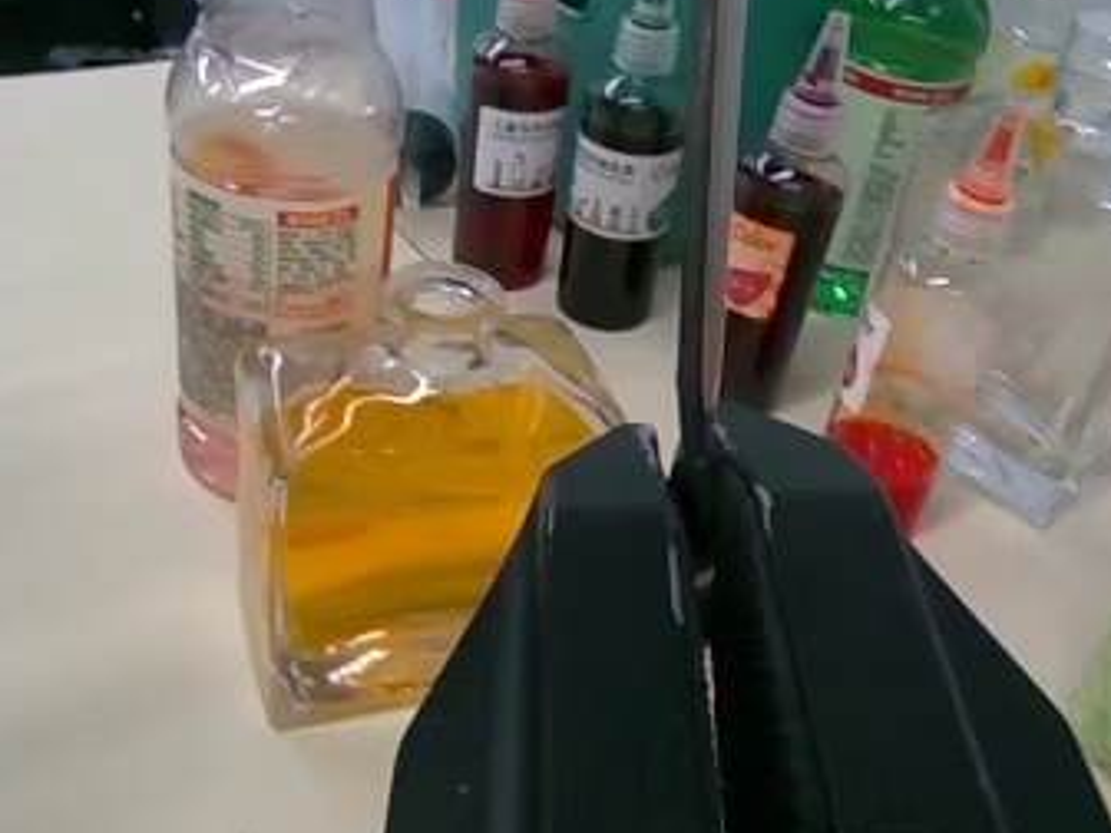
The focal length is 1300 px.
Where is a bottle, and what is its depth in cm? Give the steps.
Location: (282, 90)
Edges: (170, 147), (398, 147)
Apparent size = 398 - 170 = 228 px
Physical size ≈ 6.2 cm
Depth = focal length · physical size / apparent size = 1300 · 6.2 / 228 = 35.4 cm
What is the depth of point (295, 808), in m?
0.313
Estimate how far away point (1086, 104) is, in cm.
39.6
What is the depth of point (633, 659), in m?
0.065
